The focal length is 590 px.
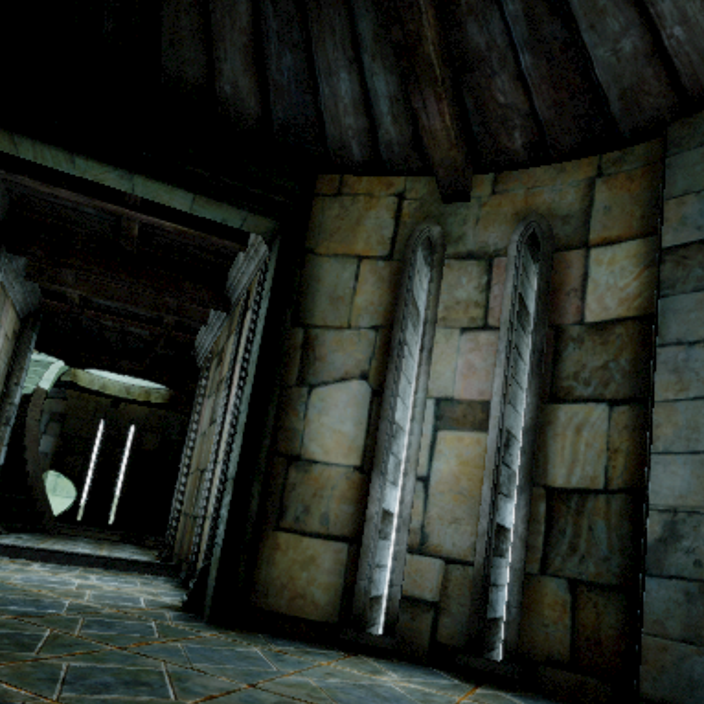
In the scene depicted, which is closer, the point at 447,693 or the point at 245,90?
the point at 447,693

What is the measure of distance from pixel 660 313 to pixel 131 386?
15.6 metres

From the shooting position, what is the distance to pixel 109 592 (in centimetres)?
541

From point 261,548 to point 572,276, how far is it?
3323 mm

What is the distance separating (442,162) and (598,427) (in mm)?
2414

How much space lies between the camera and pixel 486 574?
4202mm

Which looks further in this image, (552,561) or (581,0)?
(552,561)

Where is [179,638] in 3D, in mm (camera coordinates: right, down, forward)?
(-1186, 1980, 3842)

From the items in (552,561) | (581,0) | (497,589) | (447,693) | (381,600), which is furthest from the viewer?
(381,600)

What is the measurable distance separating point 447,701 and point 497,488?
1.64 metres

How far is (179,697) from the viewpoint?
8.47 ft

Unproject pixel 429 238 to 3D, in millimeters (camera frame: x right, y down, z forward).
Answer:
(697, -987, 5428)

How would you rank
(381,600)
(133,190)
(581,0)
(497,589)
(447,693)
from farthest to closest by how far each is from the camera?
(133,190)
(381,600)
(497,589)
(581,0)
(447,693)

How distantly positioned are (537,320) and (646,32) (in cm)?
194

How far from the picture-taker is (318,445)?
494 cm

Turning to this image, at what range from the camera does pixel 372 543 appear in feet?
15.0

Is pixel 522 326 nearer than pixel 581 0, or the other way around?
pixel 581 0

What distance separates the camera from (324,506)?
4.76 metres

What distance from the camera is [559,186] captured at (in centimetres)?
507

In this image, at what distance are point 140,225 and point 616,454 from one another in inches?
253

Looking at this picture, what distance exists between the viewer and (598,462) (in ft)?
13.5

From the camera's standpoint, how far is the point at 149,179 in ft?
17.5

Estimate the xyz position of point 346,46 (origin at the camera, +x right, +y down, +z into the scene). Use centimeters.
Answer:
(-3, -209, 438)
